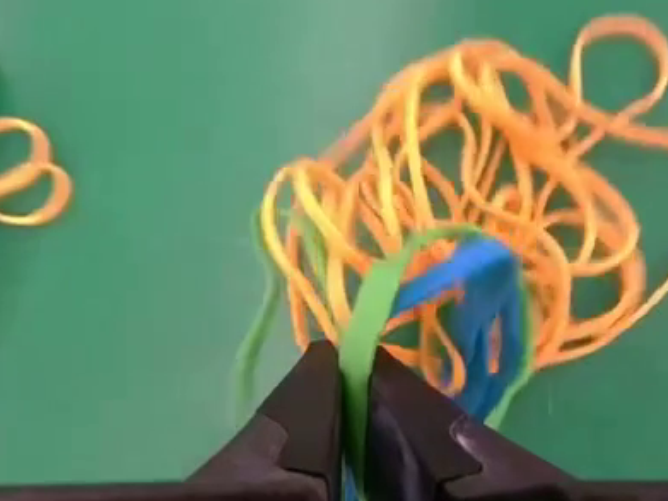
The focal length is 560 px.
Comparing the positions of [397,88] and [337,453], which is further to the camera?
[397,88]

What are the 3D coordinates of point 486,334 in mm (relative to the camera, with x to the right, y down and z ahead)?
(35, 19, 129)

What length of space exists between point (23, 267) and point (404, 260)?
0.136 m

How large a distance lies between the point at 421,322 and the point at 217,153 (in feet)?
0.285

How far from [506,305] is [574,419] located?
0.045m

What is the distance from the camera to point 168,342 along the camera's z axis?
0.165 metres

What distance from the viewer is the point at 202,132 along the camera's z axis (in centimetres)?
18.3

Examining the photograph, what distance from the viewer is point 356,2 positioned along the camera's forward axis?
0.624 ft

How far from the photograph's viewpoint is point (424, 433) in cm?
6.9

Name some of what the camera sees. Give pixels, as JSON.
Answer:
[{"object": "blue band", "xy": [470, 296]}, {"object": "green band", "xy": [368, 312]}]

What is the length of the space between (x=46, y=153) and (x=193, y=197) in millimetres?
58

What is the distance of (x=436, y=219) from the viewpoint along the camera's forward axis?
0.158 m

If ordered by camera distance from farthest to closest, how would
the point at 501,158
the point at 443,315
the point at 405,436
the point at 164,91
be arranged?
1. the point at 164,91
2. the point at 501,158
3. the point at 443,315
4. the point at 405,436

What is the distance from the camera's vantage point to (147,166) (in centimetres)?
18.3

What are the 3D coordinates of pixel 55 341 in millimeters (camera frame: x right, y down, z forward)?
(-89, 29, 169)

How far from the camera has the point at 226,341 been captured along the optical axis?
0.162 metres

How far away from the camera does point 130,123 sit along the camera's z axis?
0.188 meters

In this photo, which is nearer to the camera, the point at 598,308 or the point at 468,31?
the point at 598,308
